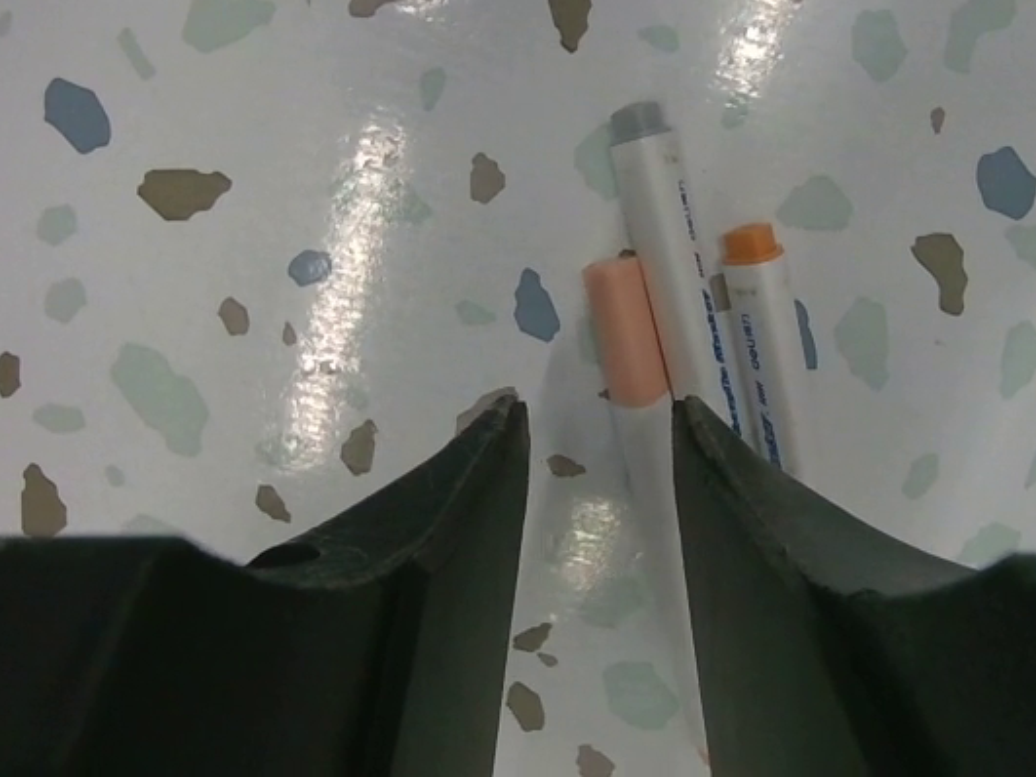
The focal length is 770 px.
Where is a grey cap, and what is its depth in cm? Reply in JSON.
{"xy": [635, 122], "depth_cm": 16.0}
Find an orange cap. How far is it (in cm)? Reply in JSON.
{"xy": [621, 317], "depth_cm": 16.0}
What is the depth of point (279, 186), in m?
0.16
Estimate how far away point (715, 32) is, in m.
0.16
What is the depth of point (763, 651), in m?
0.07
